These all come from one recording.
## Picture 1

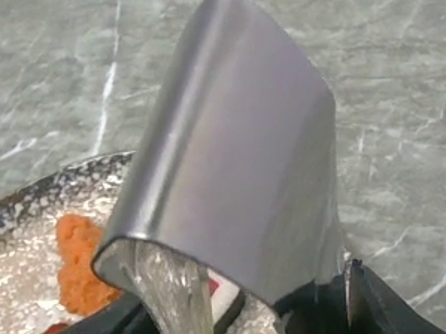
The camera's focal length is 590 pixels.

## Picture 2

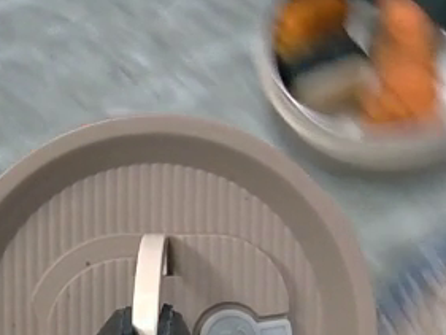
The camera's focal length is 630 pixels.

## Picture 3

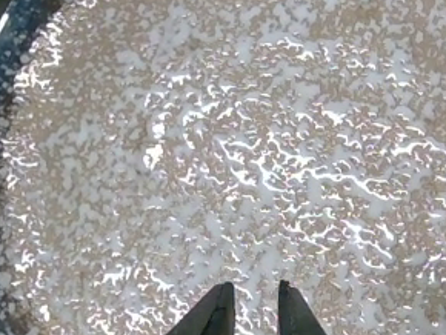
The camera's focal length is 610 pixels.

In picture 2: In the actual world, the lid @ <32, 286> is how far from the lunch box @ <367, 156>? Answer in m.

0.188

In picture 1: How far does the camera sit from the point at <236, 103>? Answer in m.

0.097

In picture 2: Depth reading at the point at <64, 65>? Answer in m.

0.394

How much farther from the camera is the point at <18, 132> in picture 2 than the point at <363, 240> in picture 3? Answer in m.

0.173

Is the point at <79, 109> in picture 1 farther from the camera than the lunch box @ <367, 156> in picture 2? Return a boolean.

True

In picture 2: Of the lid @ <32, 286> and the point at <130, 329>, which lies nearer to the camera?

point at <130, 329>

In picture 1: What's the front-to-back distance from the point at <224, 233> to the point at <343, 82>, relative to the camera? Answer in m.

0.306

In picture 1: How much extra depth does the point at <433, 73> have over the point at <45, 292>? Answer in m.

0.052

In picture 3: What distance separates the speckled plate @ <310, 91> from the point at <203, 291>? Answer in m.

0.086

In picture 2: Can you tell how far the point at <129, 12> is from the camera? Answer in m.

0.403

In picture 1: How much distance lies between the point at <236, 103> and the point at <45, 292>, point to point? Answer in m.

0.277

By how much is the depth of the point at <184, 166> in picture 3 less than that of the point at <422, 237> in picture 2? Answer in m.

0.080

